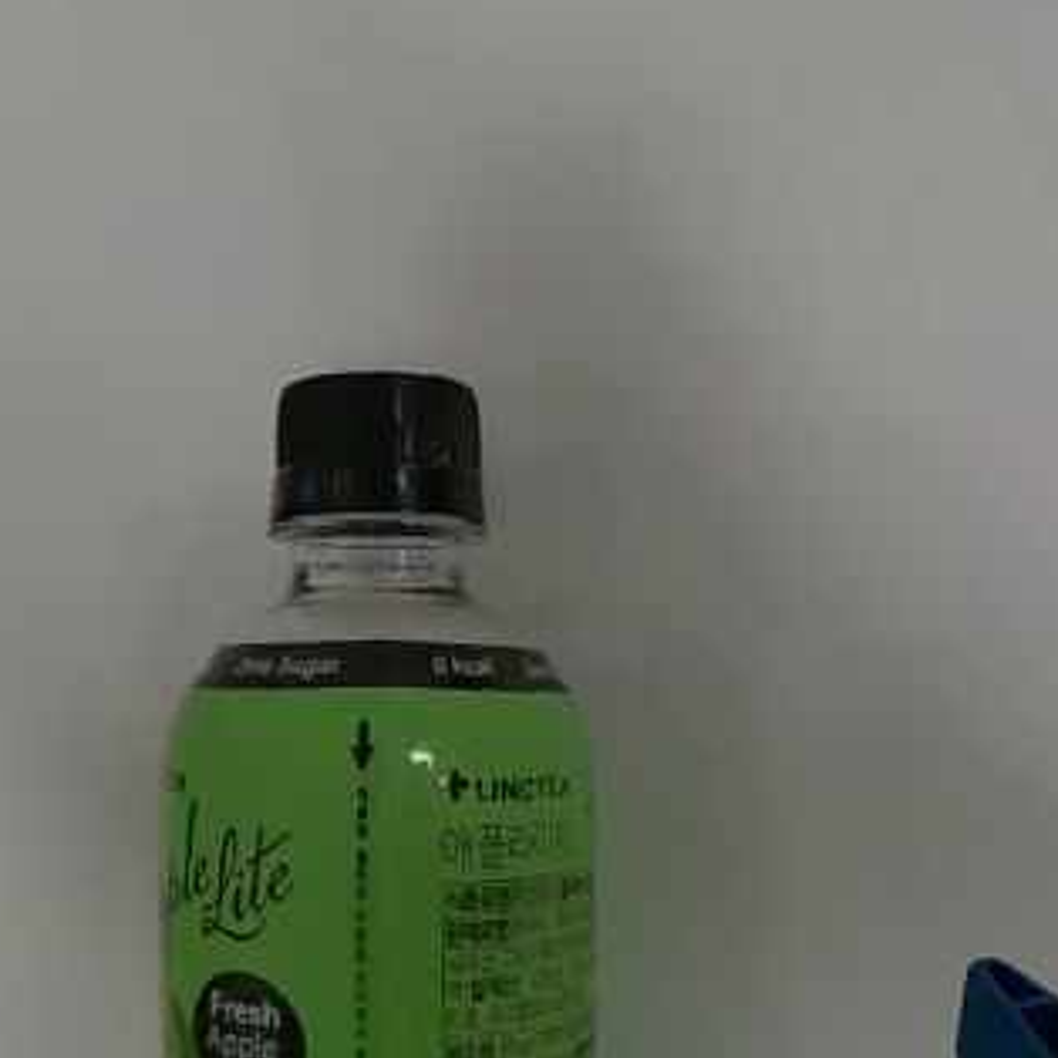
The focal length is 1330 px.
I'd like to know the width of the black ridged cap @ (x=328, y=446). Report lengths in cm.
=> About 2.0 centimetres
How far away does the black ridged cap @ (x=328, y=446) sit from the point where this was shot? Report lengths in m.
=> About 0.186 metres
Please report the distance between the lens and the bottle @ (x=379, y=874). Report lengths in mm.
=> About 166 millimetres
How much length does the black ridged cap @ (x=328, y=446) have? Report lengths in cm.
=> About 2.9 centimetres
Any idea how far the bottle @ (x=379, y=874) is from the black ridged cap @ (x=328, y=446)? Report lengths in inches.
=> About 2.4 inches
